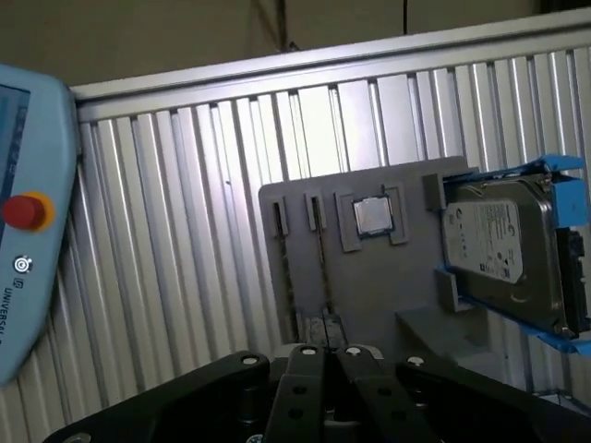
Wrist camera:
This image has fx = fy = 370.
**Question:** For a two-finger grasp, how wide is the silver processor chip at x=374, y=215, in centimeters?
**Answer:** approx. 3.4 centimeters

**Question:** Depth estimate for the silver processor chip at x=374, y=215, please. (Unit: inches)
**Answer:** approx. 13.6 inches

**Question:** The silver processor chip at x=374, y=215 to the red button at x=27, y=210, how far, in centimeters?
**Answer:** approx. 30.6 centimeters

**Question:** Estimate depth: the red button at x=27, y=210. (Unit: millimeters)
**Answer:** approx. 310 millimeters

